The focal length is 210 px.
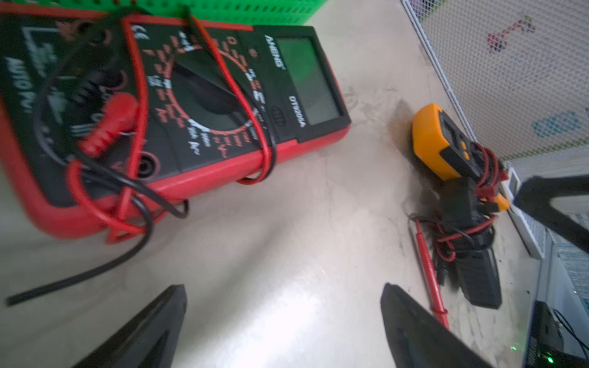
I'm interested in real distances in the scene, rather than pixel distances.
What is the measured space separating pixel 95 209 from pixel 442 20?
464 mm

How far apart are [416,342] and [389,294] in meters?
0.018

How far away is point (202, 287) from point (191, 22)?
0.132 meters

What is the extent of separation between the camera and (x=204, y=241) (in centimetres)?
11.9

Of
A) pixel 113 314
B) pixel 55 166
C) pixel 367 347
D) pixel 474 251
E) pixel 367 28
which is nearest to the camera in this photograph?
pixel 55 166

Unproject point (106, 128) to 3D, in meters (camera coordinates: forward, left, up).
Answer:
(0.073, 0.063, 0.017)

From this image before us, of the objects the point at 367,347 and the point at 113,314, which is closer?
the point at 113,314

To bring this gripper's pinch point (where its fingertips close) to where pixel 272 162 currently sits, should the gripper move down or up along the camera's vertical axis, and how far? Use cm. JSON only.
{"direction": "up", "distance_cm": 5.9}

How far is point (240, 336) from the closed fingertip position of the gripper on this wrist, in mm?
48

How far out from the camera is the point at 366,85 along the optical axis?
9.19 inches

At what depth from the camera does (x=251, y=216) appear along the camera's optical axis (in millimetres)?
136

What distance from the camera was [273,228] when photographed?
0.141 metres

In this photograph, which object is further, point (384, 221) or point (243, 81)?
point (384, 221)

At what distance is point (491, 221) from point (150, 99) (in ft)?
0.876

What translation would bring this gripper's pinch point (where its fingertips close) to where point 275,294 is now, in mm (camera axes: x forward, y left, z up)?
(37, 6, -19)

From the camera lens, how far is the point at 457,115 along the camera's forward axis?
34.8cm

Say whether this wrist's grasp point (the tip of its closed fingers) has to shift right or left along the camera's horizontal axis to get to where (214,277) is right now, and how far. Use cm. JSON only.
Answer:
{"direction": "left", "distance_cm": 4.0}

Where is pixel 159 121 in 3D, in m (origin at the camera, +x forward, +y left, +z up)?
(0.089, 0.054, 0.023)

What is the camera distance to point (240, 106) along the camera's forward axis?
0.363ft

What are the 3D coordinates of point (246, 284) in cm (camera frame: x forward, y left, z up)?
(12.5, 2.3, -6.0)

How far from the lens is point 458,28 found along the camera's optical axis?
0.310m

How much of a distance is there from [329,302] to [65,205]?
15.3cm

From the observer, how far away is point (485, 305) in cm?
20.4

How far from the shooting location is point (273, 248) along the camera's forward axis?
0.453 feet

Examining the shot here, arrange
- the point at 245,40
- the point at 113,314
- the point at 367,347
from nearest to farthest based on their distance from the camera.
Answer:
the point at 113,314 < the point at 245,40 < the point at 367,347

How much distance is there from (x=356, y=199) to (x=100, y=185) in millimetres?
173
